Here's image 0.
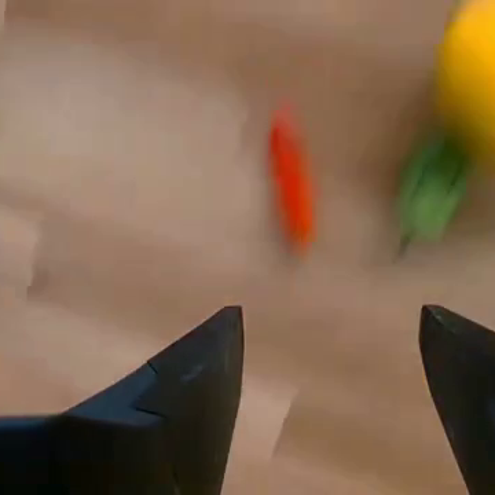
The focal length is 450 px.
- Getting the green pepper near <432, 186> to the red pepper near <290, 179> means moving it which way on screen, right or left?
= left
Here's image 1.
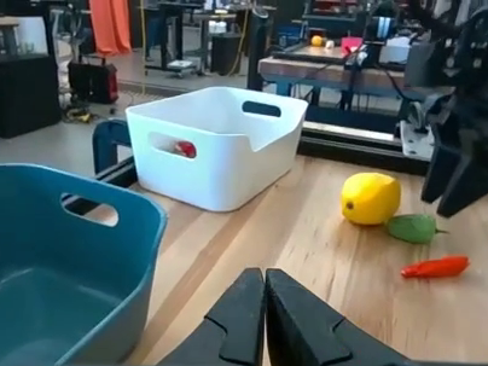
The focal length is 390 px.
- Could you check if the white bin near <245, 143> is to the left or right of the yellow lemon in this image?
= left
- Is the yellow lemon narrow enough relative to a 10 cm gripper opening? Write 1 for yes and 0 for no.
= 1
